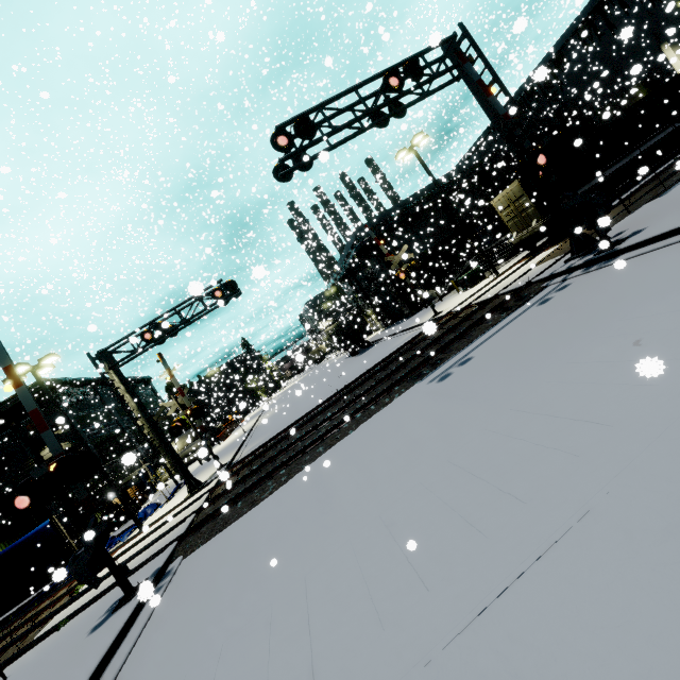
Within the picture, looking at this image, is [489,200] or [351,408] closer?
[351,408]

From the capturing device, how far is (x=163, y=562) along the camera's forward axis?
933 centimetres

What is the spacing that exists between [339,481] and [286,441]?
8266 mm

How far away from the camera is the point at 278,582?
17.6 feet

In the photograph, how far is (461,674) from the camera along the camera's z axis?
2602 mm

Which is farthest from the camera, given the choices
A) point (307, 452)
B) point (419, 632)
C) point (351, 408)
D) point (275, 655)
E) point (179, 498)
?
point (179, 498)

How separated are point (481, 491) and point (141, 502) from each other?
3743 centimetres

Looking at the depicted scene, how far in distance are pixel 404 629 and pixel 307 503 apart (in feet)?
15.3

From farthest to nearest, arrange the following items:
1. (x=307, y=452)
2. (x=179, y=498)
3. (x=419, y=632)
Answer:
1. (x=179, y=498)
2. (x=307, y=452)
3. (x=419, y=632)

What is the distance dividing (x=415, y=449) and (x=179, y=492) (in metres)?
20.4

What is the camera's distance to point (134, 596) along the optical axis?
8.16m

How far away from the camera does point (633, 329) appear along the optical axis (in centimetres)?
569

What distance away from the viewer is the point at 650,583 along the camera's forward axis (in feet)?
7.82

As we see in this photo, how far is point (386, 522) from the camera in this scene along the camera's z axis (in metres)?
5.04

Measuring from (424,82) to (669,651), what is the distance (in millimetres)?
13865

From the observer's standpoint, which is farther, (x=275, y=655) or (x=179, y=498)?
(x=179, y=498)

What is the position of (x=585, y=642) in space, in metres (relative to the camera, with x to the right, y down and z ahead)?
(1.67, 2.05, 2.31)

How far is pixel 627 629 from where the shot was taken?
223 centimetres

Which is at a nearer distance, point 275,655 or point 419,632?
point 419,632

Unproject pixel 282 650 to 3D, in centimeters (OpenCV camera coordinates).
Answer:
(-68, 363, 397)

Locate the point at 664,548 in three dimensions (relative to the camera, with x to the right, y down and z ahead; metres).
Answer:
(2.41, 1.55, 2.53)

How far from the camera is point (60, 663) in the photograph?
286 inches

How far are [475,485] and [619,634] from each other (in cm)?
232
